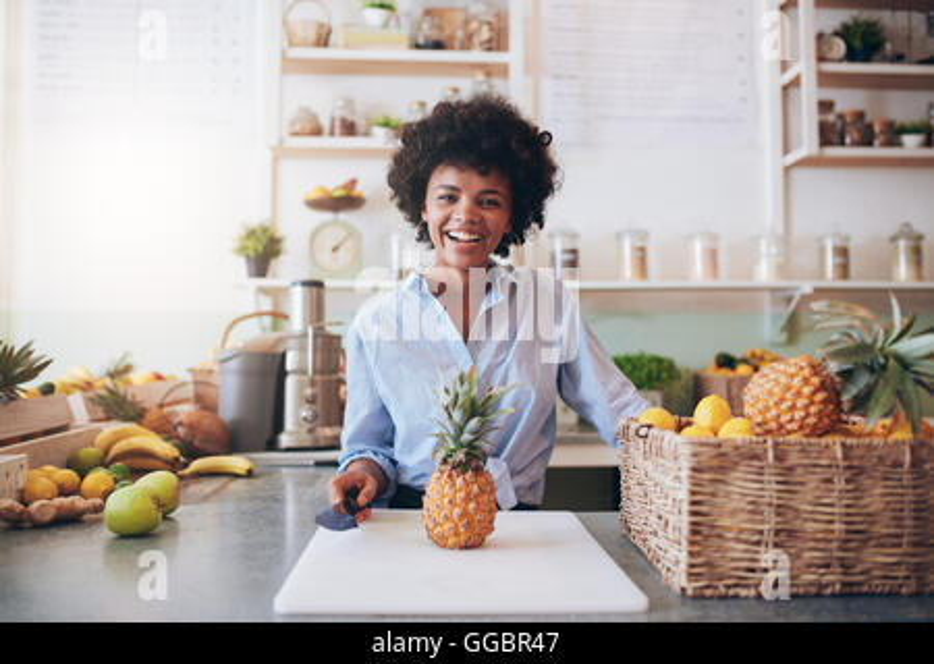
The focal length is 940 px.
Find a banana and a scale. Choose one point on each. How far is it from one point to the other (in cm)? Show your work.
Banana: at (221, 465), depth ≈ 211.4 cm
Scale: at (337, 237), depth ≈ 306.7 cm
Difference across the image ≈ 62.5 cm
Depth difference = 306.7 - 211.4 = 95.3 cm
Total distance = √(difference across the image² + depth difference²) = √(62.5² + 95.3²) = 114.0 cm
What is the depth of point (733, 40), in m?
3.224
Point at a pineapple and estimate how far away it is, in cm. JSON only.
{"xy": [463, 467], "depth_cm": 140.3}
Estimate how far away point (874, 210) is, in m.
3.253
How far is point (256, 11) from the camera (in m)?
3.164
